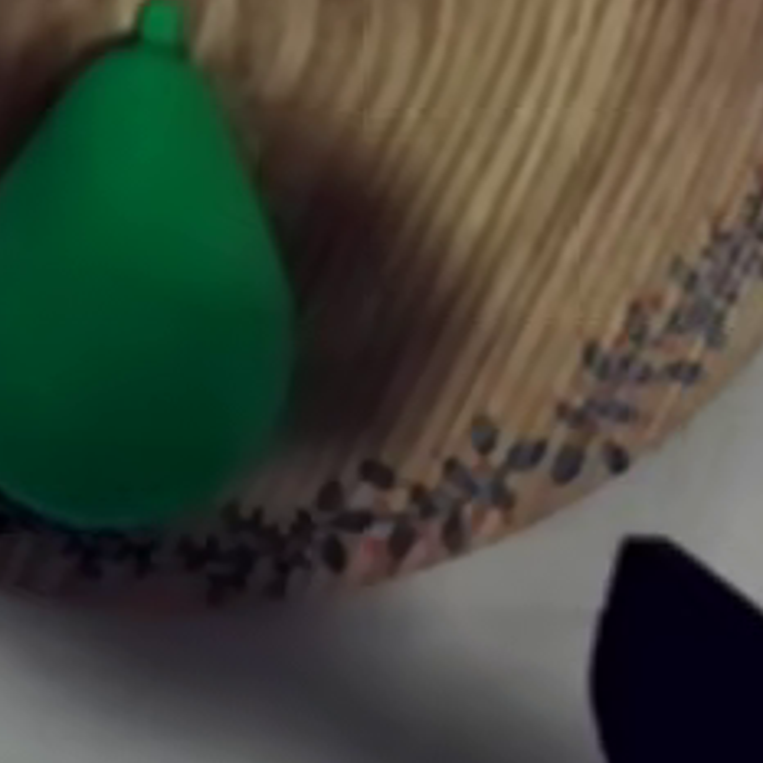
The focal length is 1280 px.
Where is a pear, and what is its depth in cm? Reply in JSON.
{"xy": [112, 293], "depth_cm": 19.1}
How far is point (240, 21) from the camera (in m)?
0.23
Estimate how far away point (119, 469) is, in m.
0.20
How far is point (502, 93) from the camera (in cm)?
23.8
